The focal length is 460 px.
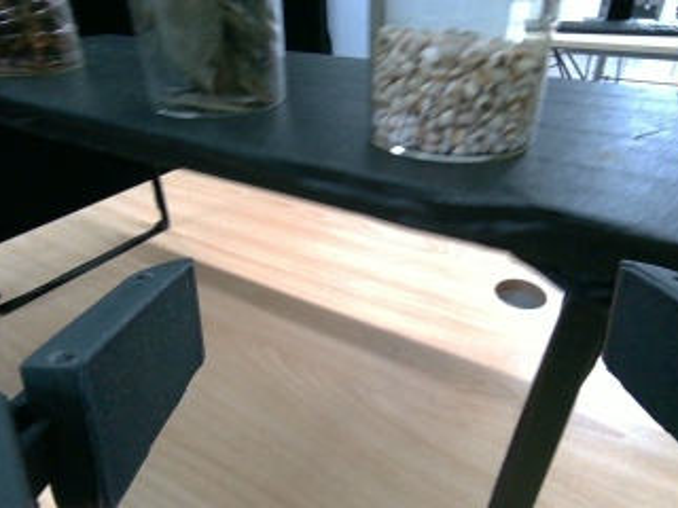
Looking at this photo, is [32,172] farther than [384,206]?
Yes

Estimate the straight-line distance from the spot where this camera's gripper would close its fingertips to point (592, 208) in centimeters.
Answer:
6.2

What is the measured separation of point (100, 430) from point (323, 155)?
12.4 cm

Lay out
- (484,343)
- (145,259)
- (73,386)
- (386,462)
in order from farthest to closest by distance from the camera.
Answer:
(145,259) → (484,343) → (386,462) → (73,386)

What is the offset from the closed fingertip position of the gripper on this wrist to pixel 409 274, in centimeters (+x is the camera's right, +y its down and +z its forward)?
(6.0, 1.5, 36.3)

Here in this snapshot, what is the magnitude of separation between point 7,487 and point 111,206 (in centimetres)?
64.4

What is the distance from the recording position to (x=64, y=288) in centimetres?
47.0

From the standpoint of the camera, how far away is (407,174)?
15.2 centimetres

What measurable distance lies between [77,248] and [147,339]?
20.90 inches

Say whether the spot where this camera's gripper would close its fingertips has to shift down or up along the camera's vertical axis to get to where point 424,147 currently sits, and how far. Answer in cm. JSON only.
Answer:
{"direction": "up", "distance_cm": 4.4}

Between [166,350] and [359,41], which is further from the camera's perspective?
[359,41]

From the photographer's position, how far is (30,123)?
242 millimetres

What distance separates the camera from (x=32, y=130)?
24.5 cm

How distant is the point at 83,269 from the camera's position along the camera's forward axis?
493 millimetres

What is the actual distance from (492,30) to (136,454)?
0.480 feet

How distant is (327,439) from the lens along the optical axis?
31.5cm

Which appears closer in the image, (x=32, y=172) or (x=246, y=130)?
(x=246, y=130)

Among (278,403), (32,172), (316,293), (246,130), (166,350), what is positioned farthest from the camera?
(32,172)

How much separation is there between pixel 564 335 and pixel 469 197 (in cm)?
5.2

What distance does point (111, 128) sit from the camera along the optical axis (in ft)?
0.685

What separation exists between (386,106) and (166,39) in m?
0.101

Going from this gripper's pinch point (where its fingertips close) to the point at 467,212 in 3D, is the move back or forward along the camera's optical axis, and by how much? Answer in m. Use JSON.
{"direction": "forward", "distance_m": 0.025}

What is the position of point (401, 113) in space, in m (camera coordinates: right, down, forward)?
(0.022, -0.050, 0.161)

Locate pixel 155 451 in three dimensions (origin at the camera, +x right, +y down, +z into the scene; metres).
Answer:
(-0.121, 0.132, 0.311)

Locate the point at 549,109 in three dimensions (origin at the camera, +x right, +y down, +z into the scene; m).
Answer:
(0.102, -0.070, 0.217)

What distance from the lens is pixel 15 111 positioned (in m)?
0.246

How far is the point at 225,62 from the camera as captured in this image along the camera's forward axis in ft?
0.654
